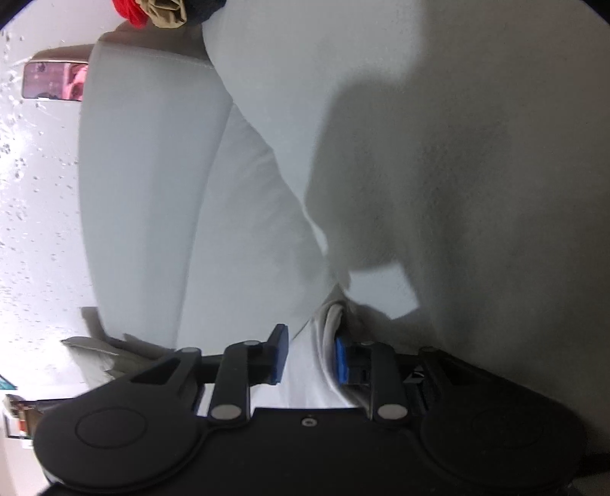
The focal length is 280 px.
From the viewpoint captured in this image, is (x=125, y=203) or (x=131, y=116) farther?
(x=125, y=203)

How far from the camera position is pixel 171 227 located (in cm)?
43.1

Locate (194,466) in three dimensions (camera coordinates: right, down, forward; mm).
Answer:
(-22, 37, 40)

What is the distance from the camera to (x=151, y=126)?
30.5cm

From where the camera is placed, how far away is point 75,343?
67.9 centimetres

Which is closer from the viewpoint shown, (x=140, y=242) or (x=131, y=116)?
(x=131, y=116)

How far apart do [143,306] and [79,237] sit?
0.25 meters

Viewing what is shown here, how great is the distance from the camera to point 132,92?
0.27m

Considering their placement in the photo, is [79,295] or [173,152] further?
[79,295]

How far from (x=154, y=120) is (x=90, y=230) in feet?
0.90

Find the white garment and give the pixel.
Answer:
(305,366)

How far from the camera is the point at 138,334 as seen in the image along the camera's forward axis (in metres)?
0.70

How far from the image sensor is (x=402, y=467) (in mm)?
41

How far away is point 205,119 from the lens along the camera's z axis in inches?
12.25

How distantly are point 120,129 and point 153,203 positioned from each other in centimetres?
13.4

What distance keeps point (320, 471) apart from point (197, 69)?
38.1cm

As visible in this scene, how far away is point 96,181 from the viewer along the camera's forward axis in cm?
34.9

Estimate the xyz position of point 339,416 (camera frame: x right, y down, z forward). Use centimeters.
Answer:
(0.6, 3.4, 5.8)
